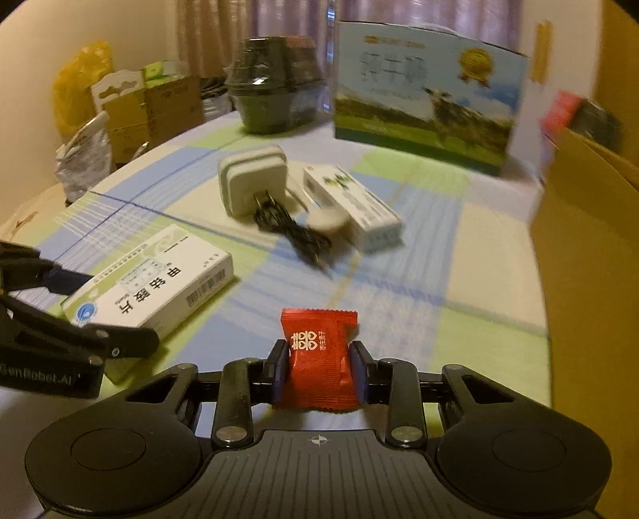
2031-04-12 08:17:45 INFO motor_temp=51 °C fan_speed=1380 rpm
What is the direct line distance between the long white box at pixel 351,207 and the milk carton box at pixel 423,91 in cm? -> 25.1
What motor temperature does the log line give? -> 51 °C
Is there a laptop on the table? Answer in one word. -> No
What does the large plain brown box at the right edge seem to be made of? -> It seems to be made of cardboard.
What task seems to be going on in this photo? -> A gripper seems to be picking up a small red packet from a table.
